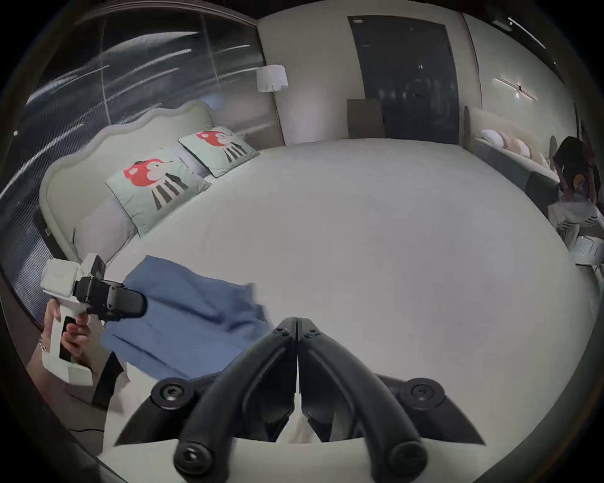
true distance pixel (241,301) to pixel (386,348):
19.4 centimeters.
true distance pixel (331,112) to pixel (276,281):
277.0 centimeters.
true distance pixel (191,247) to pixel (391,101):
288.9 centimeters.
